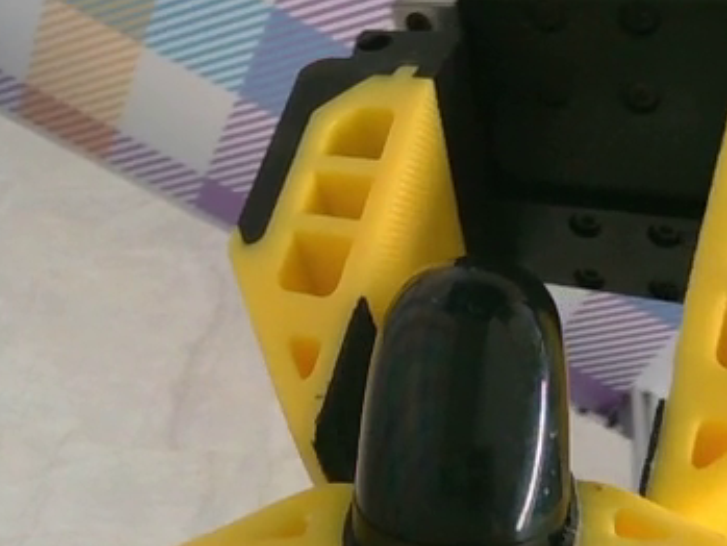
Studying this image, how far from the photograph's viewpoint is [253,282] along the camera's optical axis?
0.410 ft

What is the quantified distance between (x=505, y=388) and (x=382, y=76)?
0.257 ft

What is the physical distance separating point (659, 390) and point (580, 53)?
2.242 ft

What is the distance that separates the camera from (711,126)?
138 millimetres

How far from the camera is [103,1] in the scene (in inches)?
27.04

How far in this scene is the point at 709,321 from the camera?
0.096 m

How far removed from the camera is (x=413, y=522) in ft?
0.226

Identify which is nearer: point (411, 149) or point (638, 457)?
point (411, 149)

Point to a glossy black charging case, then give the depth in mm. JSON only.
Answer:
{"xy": [463, 499], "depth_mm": 68}

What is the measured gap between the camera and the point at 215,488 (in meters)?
0.508

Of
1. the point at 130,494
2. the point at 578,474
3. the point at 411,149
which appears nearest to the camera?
the point at 411,149

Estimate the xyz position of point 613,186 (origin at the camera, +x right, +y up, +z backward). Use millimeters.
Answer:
(49, 17, -156)

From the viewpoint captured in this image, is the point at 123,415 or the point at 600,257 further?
the point at 123,415

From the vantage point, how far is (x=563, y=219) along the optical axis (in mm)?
163

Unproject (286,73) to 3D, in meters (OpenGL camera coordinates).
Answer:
(-0.063, 0.165, -0.681)

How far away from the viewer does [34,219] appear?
0.611 metres

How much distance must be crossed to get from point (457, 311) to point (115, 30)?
27.23 inches

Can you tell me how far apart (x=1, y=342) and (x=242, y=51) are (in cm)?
29.8
